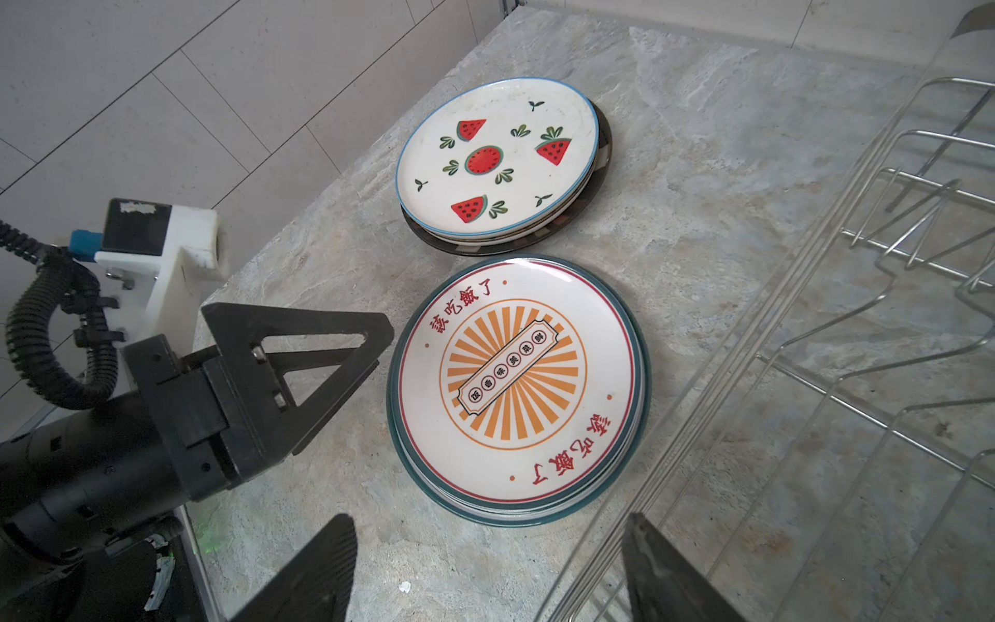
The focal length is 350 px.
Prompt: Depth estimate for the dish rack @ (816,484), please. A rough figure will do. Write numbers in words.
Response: Two hundred eleven millimetres.

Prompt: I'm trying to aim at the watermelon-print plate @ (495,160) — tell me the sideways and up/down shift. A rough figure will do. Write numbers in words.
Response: Twenty-one millimetres right, then seventy-six millimetres up.

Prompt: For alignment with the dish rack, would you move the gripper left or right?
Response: Right.

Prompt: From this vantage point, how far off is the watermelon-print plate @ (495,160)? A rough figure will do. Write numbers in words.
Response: Three hundred fifty-nine millimetres.

